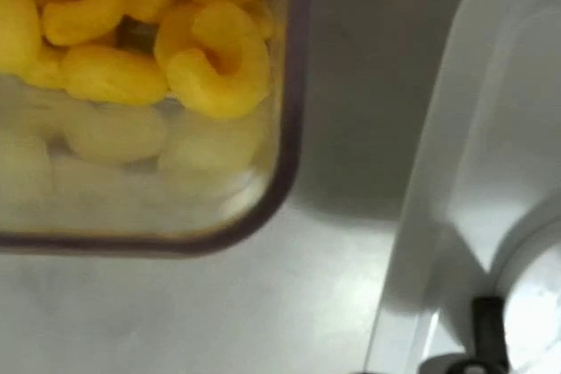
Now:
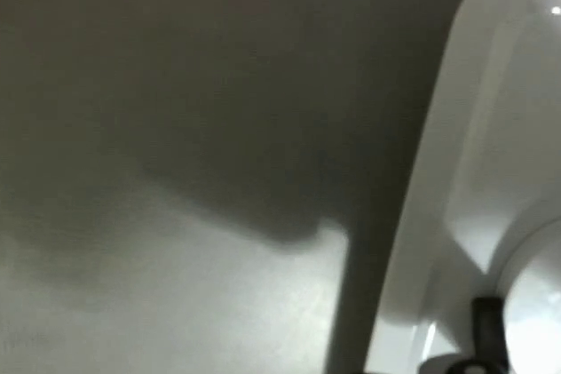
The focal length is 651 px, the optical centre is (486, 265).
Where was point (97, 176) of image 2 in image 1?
[308, 198]
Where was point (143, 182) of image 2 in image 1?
[332, 201]
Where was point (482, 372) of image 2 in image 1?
on the gripper
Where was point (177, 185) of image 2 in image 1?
[350, 203]
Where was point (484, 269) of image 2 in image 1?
moved
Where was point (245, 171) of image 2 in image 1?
[389, 194]
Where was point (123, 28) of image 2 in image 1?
[329, 115]
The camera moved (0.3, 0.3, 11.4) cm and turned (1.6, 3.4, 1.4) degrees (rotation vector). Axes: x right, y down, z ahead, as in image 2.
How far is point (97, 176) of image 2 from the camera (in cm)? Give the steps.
Same point in image 1: (308, 198)
Lens distortion: small
With the camera's turn undone = (308, 198) rotated by (-1.6, -3.4, -1.4) degrees = (265, 220)
Disparity in x = 265 - 97 = 168 px
Pixels from centre = 265 - 486 = -221 px
Depth = (focal length * move right - pixels from centre * move ahead) / disparity = (651 * 0.3 - (-221) * 11.4) / 168 = (195.3 - (-2519.4)) / 168 = 2714.7 / 168 = 16.2 cm
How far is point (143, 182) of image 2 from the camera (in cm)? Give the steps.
Same point in image 1: (332, 201)
Lens distortion: small
With the camera's turn undone = (332, 201) rotated by (-1.6, -3.4, -1.4) degrees = (290, 223)
Disparity in x = 290 - 143 = 147 px
Pixels from centre = 290 - 486 = -196 px
Depth = (focal length * move right - pixels from centre * move ahead) / disparity = (651 * 0.3 - (-196) * 11.4) / 147 = (195.3 - (-2234.4)) / 147 = 2429.7 / 147 = 16.5 cm
